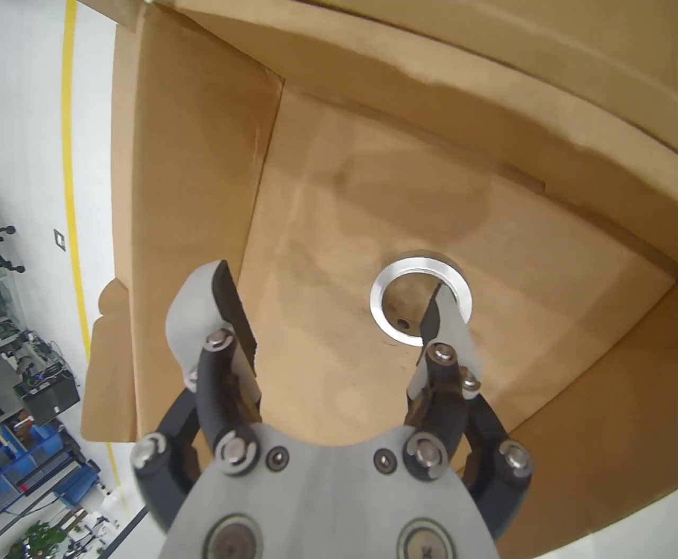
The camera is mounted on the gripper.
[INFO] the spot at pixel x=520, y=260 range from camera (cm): 11.3
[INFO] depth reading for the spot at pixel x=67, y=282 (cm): 181.5
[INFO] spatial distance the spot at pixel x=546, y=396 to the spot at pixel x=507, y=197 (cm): 10.9
